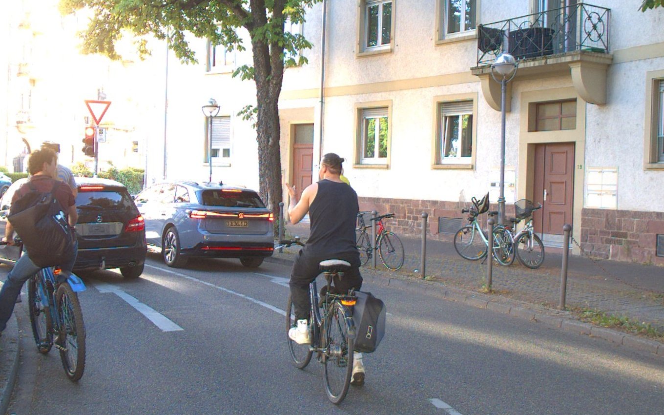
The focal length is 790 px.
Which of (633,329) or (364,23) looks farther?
(364,23)

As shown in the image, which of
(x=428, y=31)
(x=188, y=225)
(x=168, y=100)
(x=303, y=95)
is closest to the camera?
(x=188, y=225)

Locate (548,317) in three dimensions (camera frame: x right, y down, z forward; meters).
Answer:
(2.63, 1.27, 9.71)

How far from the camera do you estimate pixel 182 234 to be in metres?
13.9

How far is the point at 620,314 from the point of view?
965 cm

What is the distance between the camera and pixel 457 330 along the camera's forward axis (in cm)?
880

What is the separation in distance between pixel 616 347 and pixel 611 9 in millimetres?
9935

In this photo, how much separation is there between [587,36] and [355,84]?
7643mm

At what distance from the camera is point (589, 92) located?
15992 millimetres

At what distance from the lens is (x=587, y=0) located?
657 inches

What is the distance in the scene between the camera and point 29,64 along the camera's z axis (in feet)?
202

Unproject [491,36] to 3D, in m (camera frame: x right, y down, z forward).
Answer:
(3.64, -3.72, 18.02)

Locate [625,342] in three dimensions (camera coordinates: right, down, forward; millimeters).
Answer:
(3094, 1360, 8468)

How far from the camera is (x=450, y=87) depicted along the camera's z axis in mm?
20052

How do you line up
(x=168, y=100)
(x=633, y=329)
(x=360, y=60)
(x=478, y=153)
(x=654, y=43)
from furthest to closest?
(x=168, y=100)
(x=360, y=60)
(x=478, y=153)
(x=654, y=43)
(x=633, y=329)

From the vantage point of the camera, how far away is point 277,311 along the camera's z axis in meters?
9.62

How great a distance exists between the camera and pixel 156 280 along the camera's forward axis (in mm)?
12079

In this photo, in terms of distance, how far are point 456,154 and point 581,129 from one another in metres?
4.13

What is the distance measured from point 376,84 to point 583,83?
733 centimetres

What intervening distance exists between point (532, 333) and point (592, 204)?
28.1ft

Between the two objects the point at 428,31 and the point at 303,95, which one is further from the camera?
the point at 303,95

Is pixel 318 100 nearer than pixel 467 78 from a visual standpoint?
No

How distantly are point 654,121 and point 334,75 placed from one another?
10.3 meters
